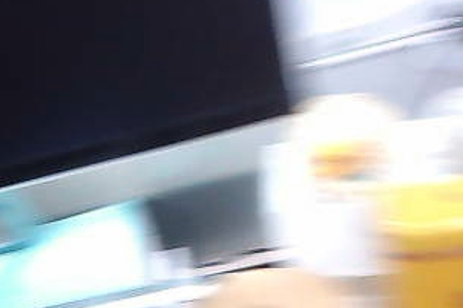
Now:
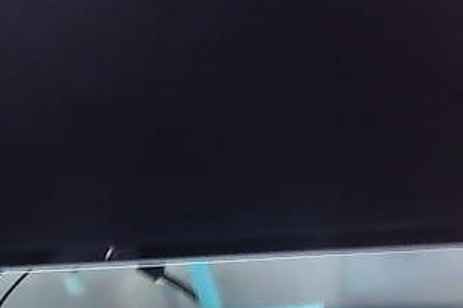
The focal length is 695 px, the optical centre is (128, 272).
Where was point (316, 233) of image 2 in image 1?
[104, 143]
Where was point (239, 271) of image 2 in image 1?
[49, 179]
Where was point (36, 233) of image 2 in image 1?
out of view
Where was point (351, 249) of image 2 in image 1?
[139, 152]
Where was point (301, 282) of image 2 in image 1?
[109, 179]
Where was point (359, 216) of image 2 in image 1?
[139, 120]
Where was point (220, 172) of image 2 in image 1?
out of view
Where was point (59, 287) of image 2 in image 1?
out of view
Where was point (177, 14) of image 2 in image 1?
out of view
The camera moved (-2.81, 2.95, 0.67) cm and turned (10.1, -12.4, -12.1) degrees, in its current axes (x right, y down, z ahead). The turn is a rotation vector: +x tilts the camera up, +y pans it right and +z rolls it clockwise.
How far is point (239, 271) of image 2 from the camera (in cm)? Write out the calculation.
Match in image 1: (49, 179)
Lens distortion: small
Without the rotation = (49, 179) rotated by (-10.1, 12.4, 12.1) degrees = (208, 303)
Parallax in y = 303 - 271 = 32 px
Pixels from centre = 303 - 272 = 31 px
Depth = (focal length * move down - pixels from centre * move ahead) / parallax = (695 * 2.95 - 31 * 0.67) / 32 = (2050.25 - 20.77) / 32 = 2029.48 / 32 = 63.4 cm
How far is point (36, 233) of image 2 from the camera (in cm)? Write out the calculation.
Match in image 1: out of view, so can't triangulate
Estimated depth ~ 49.5 cm
